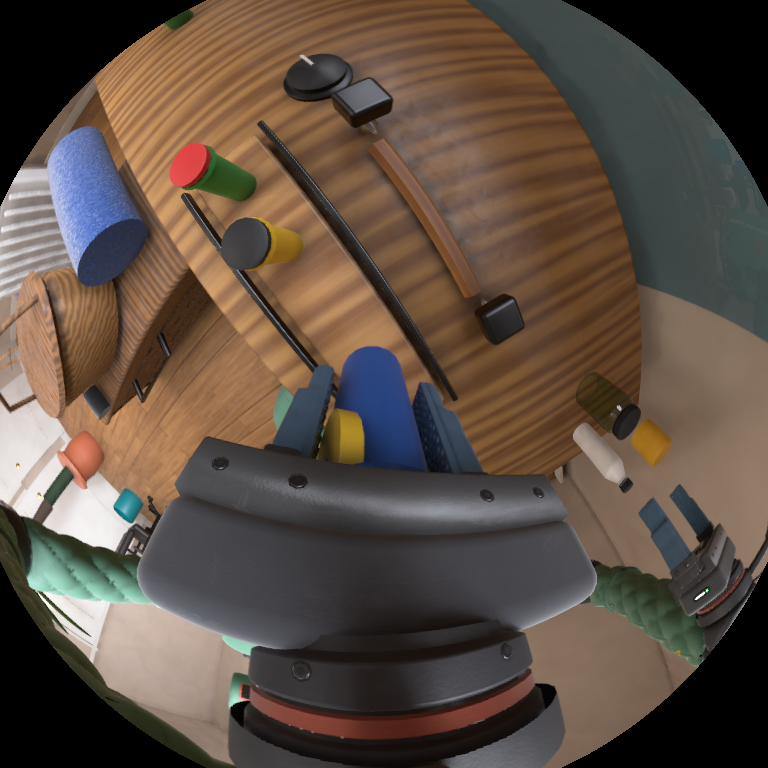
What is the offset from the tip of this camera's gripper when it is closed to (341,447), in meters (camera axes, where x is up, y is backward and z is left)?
(-0.017, 0.075, 0.008)

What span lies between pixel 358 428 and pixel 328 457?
1.8 cm

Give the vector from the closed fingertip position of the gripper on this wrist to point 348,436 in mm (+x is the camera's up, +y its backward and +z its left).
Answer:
(-14, 71, 6)

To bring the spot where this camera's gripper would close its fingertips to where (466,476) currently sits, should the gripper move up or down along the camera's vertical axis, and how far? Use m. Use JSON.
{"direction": "down", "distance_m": 0.024}

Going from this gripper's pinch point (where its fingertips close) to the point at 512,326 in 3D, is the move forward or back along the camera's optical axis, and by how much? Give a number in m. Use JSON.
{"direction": "forward", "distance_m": 0.161}

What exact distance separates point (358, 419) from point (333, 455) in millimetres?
16

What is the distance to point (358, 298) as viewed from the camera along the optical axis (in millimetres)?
328

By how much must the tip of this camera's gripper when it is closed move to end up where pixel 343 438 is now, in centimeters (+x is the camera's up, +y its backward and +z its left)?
(-1.5, 7.3, 0.7)

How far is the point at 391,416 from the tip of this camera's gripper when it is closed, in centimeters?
5.0

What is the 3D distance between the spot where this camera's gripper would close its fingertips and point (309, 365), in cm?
22.6

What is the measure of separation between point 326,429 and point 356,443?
33 mm

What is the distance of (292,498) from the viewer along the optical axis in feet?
0.166

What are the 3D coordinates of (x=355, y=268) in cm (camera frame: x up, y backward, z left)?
(15.1, -30.8, 3.7)

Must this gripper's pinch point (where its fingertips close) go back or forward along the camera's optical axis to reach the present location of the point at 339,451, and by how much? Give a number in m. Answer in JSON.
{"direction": "back", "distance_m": 0.076}

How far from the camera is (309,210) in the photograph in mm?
266

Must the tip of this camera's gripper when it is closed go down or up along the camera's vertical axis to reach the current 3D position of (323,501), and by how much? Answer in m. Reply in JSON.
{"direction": "down", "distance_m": 0.024}

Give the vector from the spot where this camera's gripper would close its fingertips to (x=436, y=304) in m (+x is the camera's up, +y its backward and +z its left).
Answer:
(0.123, -0.216, -0.085)

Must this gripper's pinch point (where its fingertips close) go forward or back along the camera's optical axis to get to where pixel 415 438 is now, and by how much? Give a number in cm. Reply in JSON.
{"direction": "back", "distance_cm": 5.1}

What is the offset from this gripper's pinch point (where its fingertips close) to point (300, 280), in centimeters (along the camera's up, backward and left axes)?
(14.1, -15.7, 10.6)

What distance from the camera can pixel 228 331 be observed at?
3.905ft
